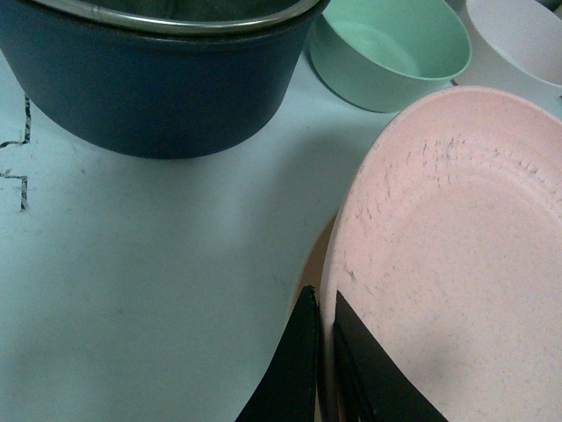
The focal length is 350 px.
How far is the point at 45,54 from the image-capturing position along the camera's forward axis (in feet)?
0.430

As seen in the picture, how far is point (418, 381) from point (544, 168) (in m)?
0.135

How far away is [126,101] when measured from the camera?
147mm

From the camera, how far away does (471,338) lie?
13.7 centimetres

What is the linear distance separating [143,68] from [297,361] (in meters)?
0.116

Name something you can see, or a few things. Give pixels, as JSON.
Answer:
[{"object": "cream-beige plate", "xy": [307, 272]}]

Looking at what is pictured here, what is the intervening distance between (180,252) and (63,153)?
0.268 feet

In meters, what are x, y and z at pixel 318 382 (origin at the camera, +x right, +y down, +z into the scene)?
(0.009, 0.038, 0.080)

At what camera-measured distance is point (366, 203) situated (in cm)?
13.3

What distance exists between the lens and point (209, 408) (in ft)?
0.478

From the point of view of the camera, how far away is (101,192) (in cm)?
17.7

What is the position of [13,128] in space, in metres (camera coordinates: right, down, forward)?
(-0.139, -0.045, 0.180)

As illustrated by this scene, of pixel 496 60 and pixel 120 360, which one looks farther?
pixel 496 60

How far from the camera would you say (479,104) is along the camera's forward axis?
0.509 feet

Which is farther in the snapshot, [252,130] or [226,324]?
[252,130]

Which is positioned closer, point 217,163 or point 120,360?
point 120,360

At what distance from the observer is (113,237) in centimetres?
16.8
